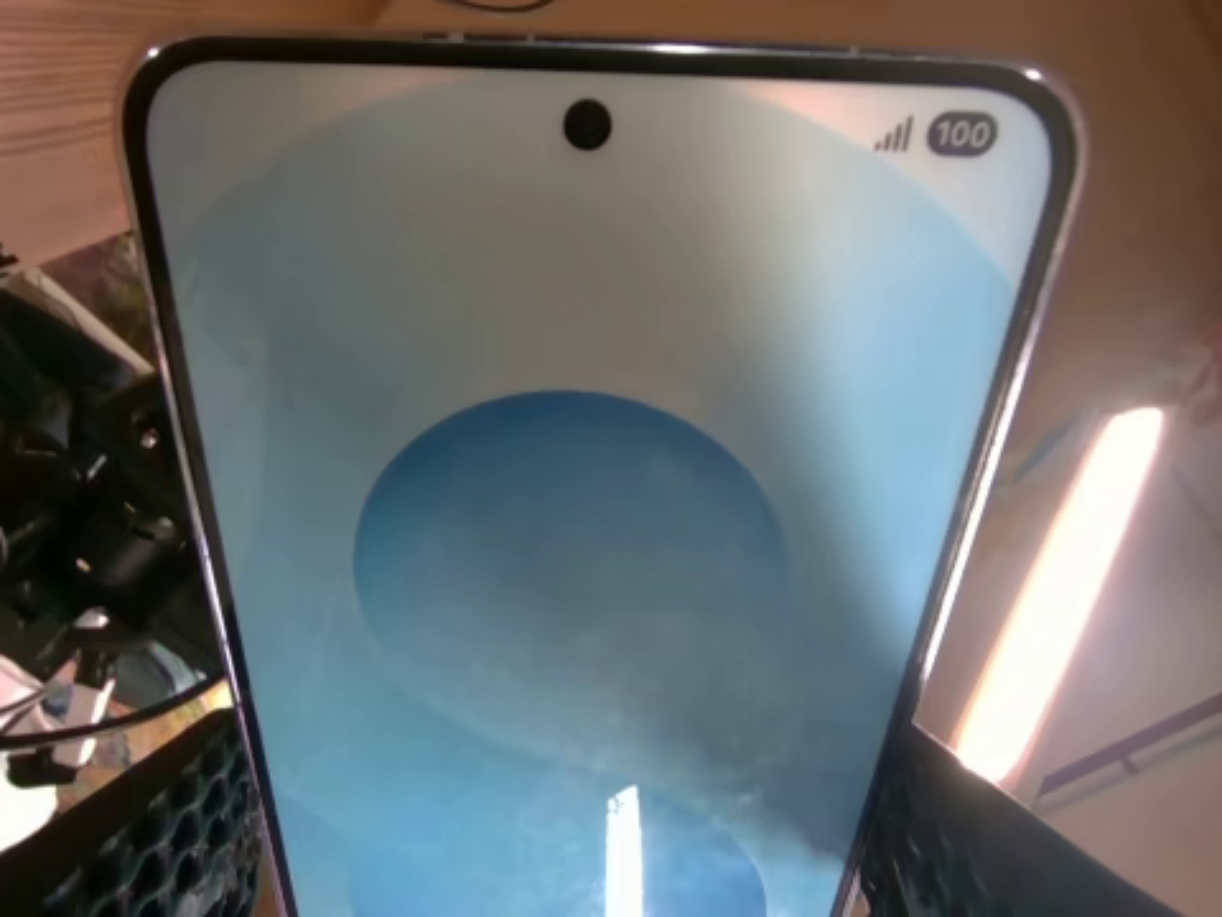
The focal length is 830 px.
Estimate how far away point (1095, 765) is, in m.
2.47
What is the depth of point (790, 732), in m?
0.08
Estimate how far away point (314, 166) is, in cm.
6.1
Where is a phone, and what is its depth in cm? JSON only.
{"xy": [596, 294], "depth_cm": 6.4}
